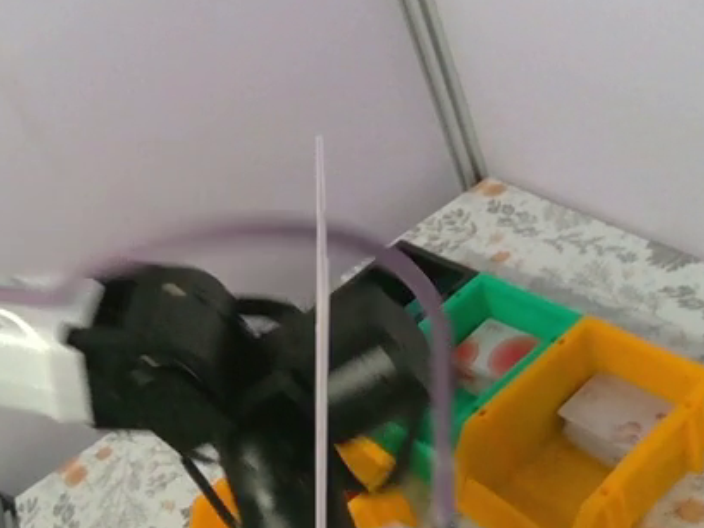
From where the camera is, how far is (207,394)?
1.084ft

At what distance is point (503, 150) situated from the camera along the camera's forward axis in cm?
93.3

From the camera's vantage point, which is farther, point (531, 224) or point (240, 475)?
point (531, 224)

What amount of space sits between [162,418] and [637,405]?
38.7cm

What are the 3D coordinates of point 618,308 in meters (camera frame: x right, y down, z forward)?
(0.250, 0.043, 0.708)

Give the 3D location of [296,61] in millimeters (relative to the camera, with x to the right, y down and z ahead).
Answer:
(-63, -226, 847)

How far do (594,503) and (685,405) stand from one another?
98 millimetres

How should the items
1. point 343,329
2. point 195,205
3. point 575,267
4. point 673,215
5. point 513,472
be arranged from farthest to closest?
point 195,205
point 575,267
point 673,215
point 513,472
point 343,329

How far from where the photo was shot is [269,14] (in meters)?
0.815

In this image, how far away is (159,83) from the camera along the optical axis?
782mm

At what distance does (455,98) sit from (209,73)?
1.026ft

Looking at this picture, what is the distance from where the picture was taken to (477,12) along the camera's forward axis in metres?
0.816

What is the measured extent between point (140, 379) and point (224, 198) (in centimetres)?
55.6

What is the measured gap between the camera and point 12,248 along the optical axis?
0.765 meters

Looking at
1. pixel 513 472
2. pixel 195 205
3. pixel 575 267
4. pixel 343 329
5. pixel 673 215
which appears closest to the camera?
pixel 343 329

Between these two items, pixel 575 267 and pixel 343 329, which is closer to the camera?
pixel 343 329

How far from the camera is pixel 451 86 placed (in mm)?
934

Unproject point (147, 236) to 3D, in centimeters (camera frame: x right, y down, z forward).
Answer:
(-23.2, -3.0, 83.0)

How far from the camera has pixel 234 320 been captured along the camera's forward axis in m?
0.366

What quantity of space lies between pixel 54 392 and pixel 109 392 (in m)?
0.026

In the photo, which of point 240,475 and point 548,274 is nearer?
point 240,475

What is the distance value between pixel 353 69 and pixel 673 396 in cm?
52.3

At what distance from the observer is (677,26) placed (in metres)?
0.602
